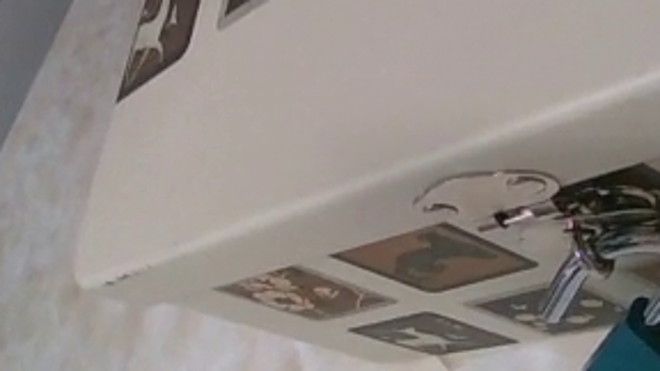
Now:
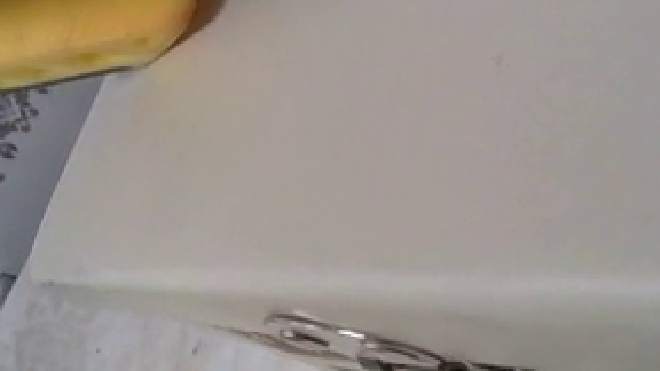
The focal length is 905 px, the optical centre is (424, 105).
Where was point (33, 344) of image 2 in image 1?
out of view
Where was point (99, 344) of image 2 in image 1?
out of view
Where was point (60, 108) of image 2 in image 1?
out of view
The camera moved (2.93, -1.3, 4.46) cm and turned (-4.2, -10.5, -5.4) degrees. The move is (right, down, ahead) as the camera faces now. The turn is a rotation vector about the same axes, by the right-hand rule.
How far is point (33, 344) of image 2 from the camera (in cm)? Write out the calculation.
In image 1: out of view, so can't triangulate
Estimated depth ≈ 52.8 cm
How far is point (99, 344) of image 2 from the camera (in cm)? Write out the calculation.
In image 1: out of view, so can't triangulate
Estimated depth ≈ 41.4 cm
